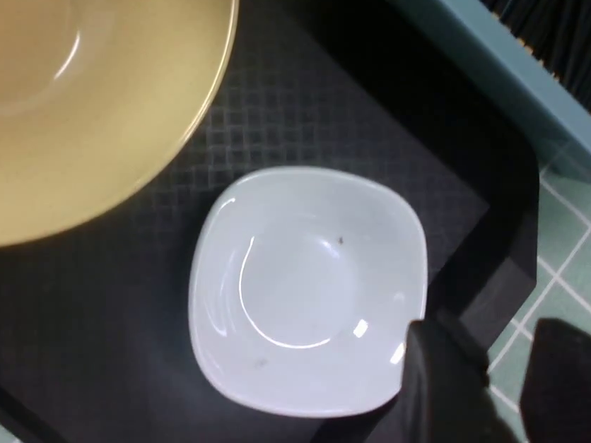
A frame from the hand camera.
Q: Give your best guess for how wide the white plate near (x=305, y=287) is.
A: around 12.5 cm
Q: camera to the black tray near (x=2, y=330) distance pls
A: around 33.2 cm
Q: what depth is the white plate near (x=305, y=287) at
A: around 35.9 cm
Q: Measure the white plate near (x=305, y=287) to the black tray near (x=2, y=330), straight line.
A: around 16.2 cm
